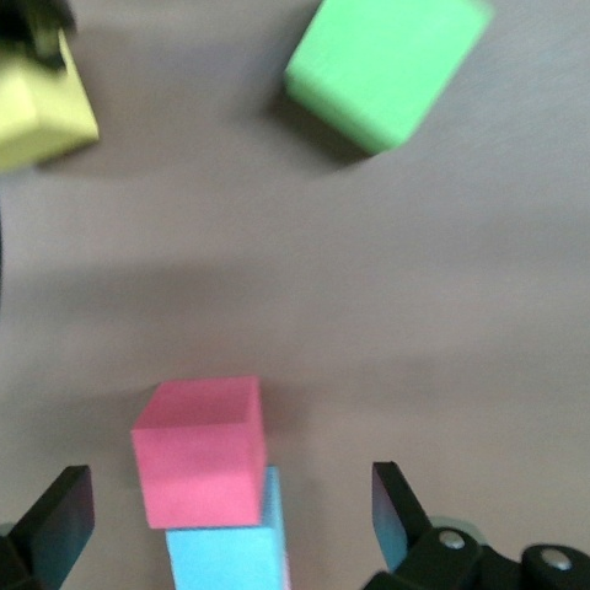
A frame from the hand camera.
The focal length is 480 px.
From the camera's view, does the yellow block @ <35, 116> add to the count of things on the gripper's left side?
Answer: yes
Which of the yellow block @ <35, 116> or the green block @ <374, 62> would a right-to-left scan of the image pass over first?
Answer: the green block
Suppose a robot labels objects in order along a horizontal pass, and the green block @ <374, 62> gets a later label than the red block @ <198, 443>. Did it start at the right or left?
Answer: left
